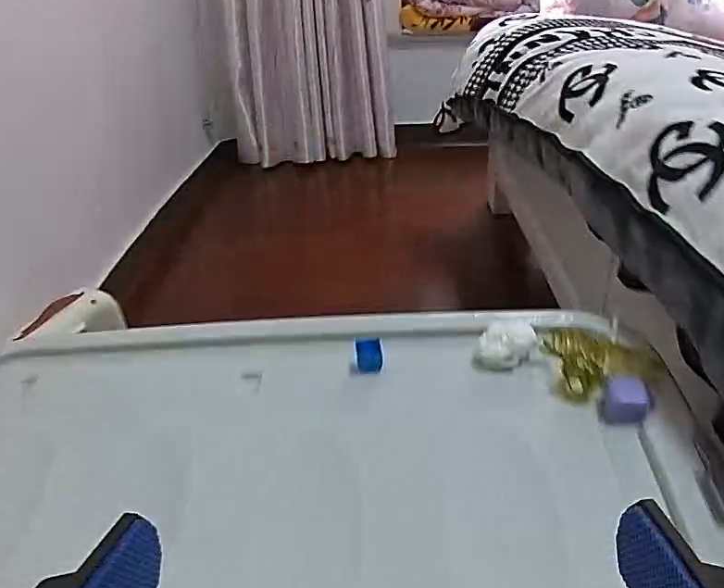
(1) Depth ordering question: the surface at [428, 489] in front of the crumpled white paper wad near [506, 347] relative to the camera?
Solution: yep
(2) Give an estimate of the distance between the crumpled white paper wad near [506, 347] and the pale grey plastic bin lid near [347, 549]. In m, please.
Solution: About 0.199 m, straight-line.
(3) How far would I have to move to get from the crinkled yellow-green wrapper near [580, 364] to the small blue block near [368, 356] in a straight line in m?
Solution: 0.162 m
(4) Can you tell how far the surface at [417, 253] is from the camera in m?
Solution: Close to 1.456 m.
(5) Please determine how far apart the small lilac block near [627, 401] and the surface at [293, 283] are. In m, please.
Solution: roughly 1.082 m
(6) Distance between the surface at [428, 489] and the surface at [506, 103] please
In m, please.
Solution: It comes to 0.718 m.
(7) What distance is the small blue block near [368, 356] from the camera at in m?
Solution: It's roughly 0.438 m from the lens.
